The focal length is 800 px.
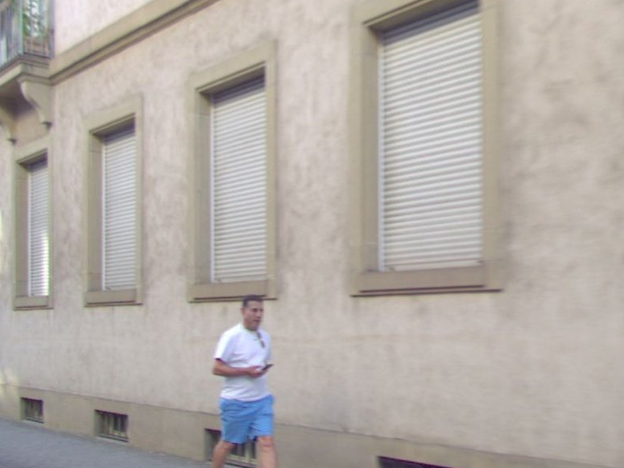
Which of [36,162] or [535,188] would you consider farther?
[36,162]

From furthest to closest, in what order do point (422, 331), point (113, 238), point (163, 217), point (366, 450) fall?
point (113, 238) > point (163, 217) > point (366, 450) > point (422, 331)

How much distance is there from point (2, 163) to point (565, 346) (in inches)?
448

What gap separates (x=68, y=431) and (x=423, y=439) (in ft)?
22.3

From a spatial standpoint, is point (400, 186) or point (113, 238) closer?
point (400, 186)

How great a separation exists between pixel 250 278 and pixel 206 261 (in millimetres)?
826

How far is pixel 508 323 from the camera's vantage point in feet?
17.7

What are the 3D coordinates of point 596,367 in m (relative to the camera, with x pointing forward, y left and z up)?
(4.76, -1.77, -0.80)

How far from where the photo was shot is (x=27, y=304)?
44.4ft

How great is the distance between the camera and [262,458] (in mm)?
6732

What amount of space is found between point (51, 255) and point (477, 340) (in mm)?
8159

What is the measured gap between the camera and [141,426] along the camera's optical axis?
9.76 meters

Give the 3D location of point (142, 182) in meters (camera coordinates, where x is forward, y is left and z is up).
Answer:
(10.09, 1.92, 0.56)

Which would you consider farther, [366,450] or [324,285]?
[324,285]

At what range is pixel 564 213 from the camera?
508 centimetres

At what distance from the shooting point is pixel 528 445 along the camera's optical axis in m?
5.17

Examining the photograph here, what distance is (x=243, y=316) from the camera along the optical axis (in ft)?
27.8

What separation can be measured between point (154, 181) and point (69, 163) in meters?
2.51

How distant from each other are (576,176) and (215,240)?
15.8 ft

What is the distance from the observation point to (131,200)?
10.7 metres

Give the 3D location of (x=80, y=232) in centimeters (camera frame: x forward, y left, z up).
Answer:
(1144, 297, -1)

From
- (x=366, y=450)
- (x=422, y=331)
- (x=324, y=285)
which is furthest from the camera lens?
(x=324, y=285)

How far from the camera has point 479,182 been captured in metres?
5.93
